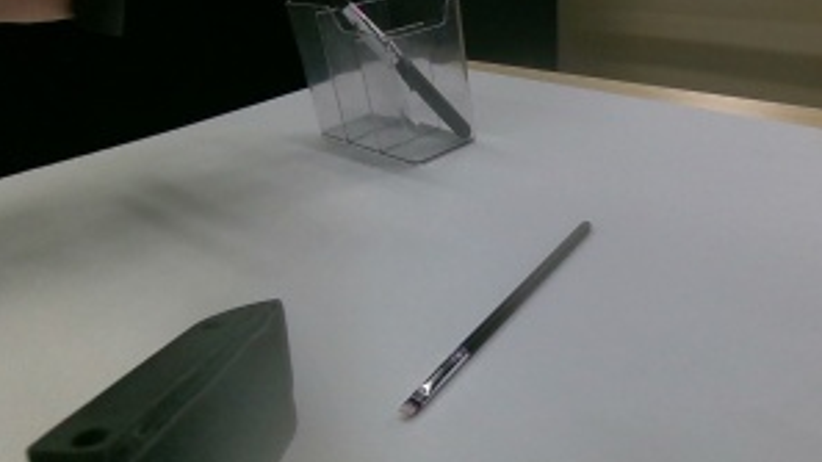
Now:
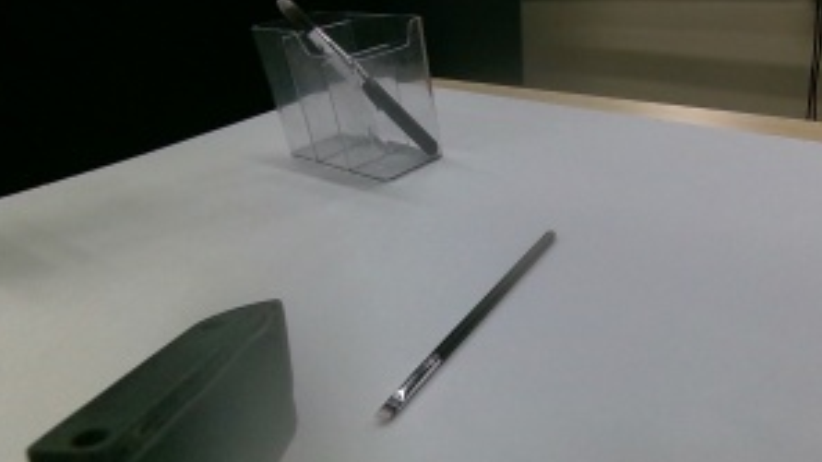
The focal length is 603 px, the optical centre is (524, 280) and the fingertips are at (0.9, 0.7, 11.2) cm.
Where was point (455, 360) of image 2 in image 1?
[482, 354]
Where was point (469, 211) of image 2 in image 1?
[500, 198]
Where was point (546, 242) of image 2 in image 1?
[582, 232]
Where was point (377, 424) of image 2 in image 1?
[401, 419]
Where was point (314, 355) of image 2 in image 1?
[331, 350]
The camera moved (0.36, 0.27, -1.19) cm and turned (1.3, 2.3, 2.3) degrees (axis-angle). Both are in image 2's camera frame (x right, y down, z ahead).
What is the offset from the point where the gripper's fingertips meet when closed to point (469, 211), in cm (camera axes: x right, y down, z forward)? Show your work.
Same point in image 1: (500, 198)
Lens distortion: small
Without the rotation = (500, 198) rotated by (-1.3, -2.3, -2.3) degrees = (473, 213)
Disparity in x = 473 − 469 = 4 px, too small to triangulate
Estimated depth ≈ 37.3 cm
Right of the camera = (x − centre x) × depth / focal length = (469 − 524) × 37.3 / 603 = -3.4 cm
Down from the camera = (y − centre y) × depth / focal length = (211 − 280) × 37.3 / 603 = -4.3 cm
Offset = (right, down, depth) − fingertips = (-3.4, -4.3, 37.3) − (0.9, 0.7, 11.2) = (-4.3, -5.0, 26.1) cm
Between the fingers? no
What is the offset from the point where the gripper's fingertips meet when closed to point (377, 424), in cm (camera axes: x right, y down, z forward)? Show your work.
Same point in image 1: (401, 419)
Lens distortion: small
Without the rotation = (401, 419) rotated by (-1.3, -2.3, -2.3) degrees = (381, 440)
Disparity in y = 440 − 424 = 16 px
Pixels from centre = 440 − 280 = 160 px
Depth = (focal length × move down − pixels from centre × move ahead) / disparity = (603 × 0.27 − 160 × (-1.19)) / 16 = (162.81 − (-190.4)) / 16 = 353.21 / 16 = 22.1 cm
Right of the camera = (x − centre x) × depth / focal length = (377 − 524) × 22.1 / 603 = -5.4 cm
Down from the camera = (y − centre y) × depth / focal length = (424 − 280) × 22.1 / 603 = 5.3 cm
Offset = (right, down, depth) − fingertips = (-5.4, 5.3, 22.1) − (0.9, 0.7, 11.2) = (-6.3, 4.6, 10.9) cm
Between the fingers? no
